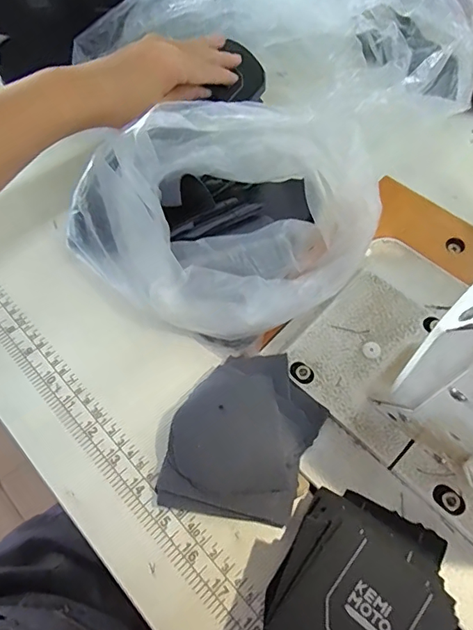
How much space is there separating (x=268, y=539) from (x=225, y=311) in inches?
5.53

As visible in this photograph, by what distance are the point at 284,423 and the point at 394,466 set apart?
0.230 ft

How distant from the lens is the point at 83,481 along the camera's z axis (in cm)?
29.4

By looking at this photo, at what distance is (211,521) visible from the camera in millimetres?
281

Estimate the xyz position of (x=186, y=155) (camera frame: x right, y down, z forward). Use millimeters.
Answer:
(-36, -115, 335)

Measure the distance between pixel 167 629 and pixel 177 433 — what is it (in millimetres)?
105

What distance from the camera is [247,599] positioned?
0.26m

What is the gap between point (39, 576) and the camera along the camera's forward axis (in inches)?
15.44

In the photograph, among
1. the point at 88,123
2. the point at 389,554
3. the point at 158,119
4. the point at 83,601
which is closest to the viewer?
the point at 389,554

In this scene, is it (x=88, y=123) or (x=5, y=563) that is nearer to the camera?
(x=88, y=123)

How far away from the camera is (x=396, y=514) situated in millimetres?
275

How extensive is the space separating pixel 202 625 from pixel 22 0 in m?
0.48

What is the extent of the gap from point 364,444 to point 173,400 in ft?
0.42

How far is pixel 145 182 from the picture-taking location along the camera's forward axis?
325 mm

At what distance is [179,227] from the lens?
338 millimetres

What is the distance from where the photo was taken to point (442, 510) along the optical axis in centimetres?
26.7

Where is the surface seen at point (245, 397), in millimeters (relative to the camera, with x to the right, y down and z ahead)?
(6, 53, 298)

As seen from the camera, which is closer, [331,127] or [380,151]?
[331,127]

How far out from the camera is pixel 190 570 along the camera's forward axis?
0.881ft

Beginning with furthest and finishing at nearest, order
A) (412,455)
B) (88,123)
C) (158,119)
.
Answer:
(88,123), (158,119), (412,455)

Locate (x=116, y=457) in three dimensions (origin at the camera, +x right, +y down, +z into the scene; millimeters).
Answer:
(-78, 92, 301)

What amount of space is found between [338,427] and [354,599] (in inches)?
4.19

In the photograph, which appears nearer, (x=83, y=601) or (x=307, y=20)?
(x=83, y=601)
